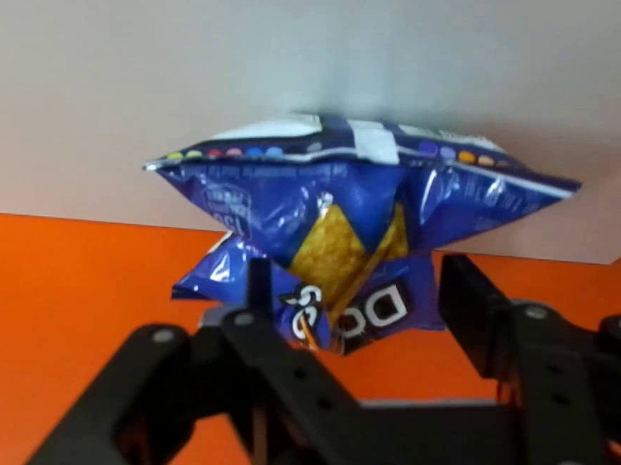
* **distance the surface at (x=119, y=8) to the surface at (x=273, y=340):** 15 centimeters.
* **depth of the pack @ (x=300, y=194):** 18 centimeters.
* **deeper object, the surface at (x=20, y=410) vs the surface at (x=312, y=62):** The surface at (x=20, y=410).
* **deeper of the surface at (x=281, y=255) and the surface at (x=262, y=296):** The surface at (x=281, y=255).
